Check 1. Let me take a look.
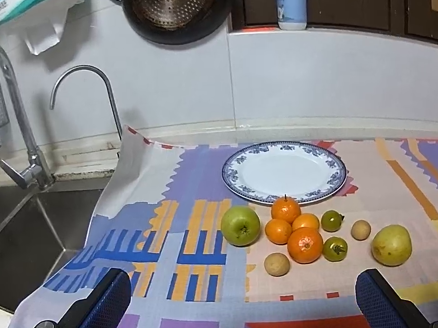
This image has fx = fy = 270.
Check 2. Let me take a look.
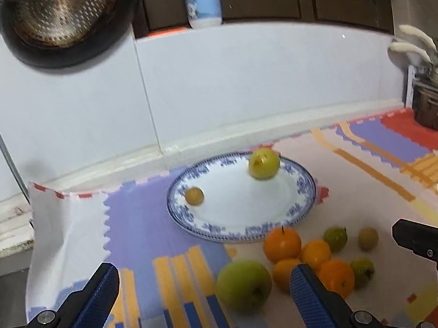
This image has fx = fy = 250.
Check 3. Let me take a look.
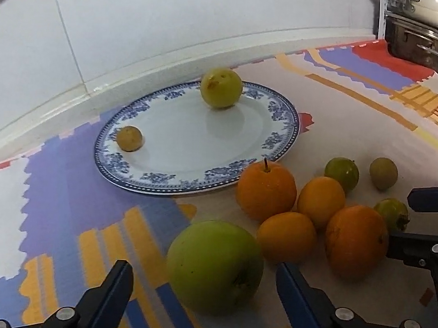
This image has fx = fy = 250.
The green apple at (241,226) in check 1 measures 4.9 cm across.
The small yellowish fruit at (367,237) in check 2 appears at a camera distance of 23.6 cm.
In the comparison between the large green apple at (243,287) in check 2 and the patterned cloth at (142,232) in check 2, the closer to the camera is the large green apple.
